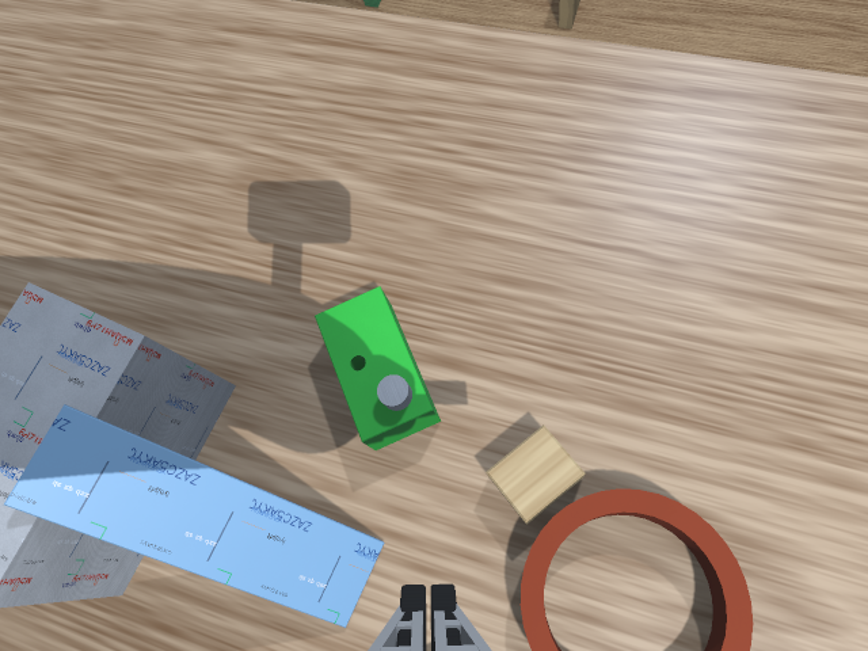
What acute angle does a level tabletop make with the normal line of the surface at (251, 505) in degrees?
51
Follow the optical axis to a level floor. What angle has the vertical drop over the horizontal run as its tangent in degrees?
69
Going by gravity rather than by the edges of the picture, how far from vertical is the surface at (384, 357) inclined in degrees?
90
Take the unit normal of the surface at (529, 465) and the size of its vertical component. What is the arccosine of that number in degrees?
0
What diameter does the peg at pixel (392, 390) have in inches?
0.6
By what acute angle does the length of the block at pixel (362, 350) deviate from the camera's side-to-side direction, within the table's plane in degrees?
67
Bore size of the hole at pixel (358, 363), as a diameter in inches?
0.3
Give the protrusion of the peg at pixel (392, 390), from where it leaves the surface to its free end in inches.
0.4
